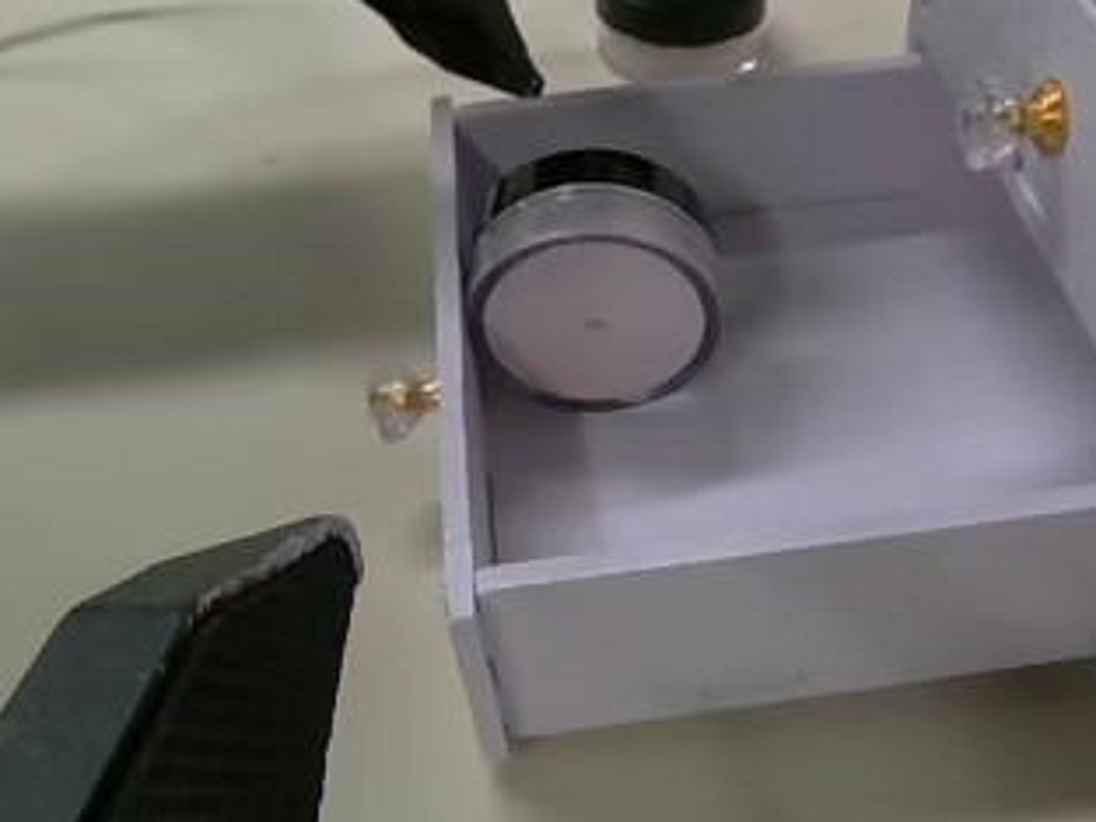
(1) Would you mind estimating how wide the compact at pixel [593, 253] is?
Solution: ~0.049 m.
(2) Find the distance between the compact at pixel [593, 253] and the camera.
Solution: ~0.272 m.
